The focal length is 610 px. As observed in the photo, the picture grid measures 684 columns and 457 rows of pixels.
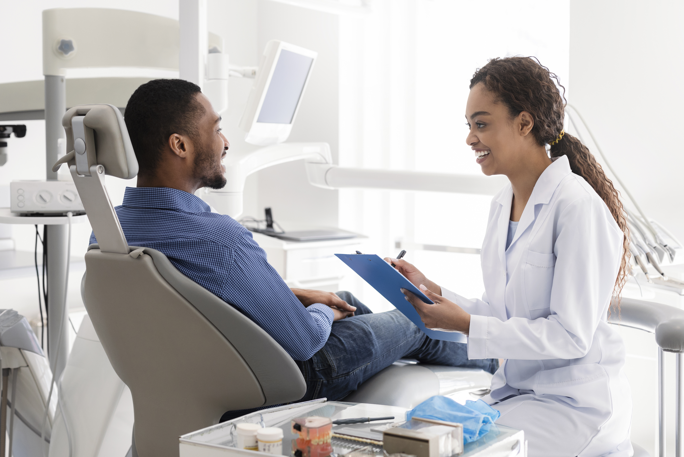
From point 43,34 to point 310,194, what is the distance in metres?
1.86

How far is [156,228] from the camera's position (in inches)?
46.5

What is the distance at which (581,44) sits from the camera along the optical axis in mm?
2363

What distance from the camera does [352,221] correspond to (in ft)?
11.5

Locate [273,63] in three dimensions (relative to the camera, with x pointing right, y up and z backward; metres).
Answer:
(-0.24, 0.58, -2.13)

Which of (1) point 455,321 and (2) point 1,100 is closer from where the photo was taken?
(1) point 455,321

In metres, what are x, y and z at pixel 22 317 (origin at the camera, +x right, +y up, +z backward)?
(-0.88, -0.24, -1.68)

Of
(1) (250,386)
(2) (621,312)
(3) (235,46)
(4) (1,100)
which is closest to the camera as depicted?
(1) (250,386)

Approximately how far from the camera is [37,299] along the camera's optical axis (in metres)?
2.89

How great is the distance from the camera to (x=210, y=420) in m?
1.14

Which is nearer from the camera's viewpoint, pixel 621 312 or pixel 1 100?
pixel 621 312

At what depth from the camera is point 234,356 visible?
1080 millimetres

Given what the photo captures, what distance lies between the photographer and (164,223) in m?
1.18

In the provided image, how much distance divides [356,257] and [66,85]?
5.37 ft

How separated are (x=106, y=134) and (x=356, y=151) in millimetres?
2526

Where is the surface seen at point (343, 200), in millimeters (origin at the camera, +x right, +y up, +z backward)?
(8, 158, -3428)

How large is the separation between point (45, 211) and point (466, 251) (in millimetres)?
1850

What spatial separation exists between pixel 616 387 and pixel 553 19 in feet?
6.90

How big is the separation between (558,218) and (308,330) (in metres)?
0.53

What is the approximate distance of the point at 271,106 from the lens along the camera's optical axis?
2.28m

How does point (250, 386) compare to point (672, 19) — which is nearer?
point (250, 386)

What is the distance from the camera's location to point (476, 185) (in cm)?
197

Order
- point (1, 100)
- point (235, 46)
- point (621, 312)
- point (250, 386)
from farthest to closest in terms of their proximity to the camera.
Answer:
1. point (235, 46)
2. point (1, 100)
3. point (621, 312)
4. point (250, 386)
